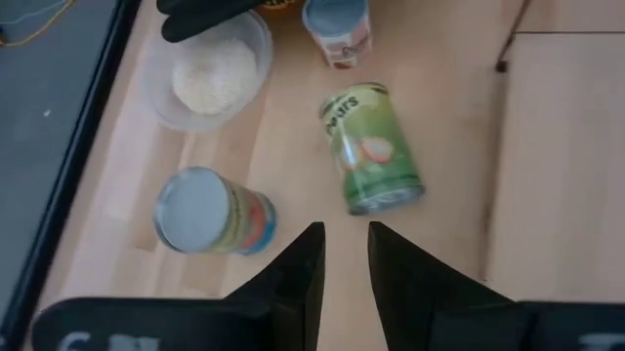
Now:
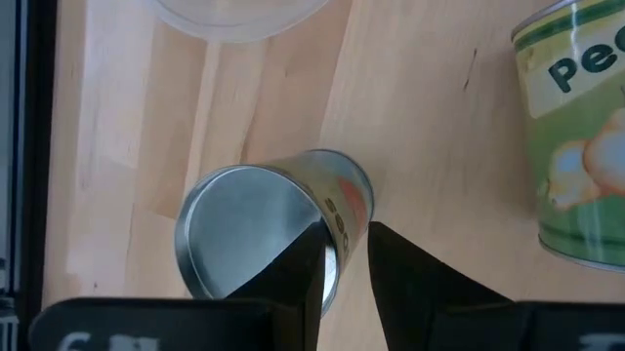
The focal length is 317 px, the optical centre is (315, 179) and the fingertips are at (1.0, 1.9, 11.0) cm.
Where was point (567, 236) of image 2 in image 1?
[354, 193]
